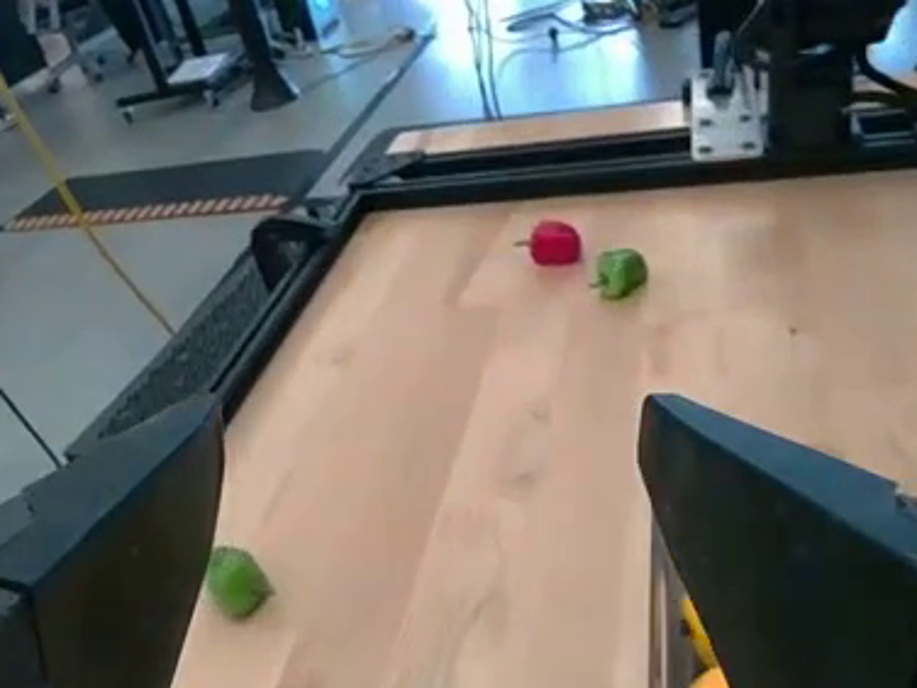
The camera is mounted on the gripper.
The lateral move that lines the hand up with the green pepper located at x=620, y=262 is 6.1 inches to the right.
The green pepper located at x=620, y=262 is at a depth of 20.4 inches.
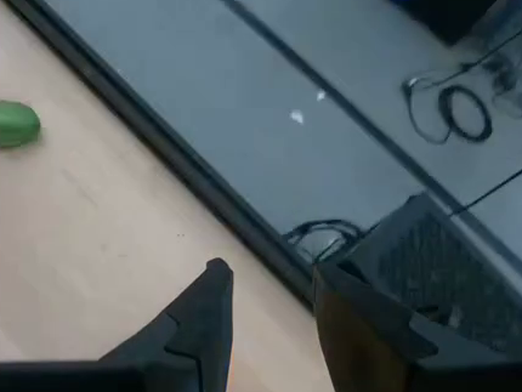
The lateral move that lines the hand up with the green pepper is 6.6 inches to the left.
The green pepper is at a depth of 10.7 inches.
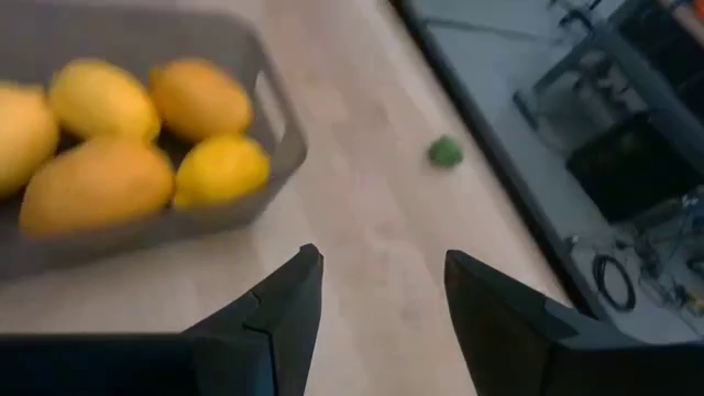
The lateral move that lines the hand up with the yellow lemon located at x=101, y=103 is 6.5 inches to the left.
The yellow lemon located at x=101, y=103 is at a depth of 8.5 inches.
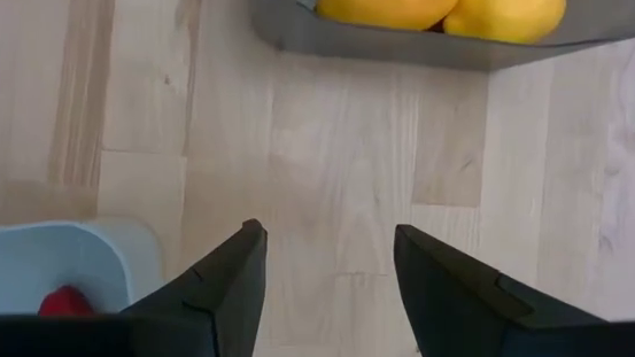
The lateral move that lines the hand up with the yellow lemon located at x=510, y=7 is 3.8 inches to the right.
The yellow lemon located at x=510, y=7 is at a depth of 7.4 inches.
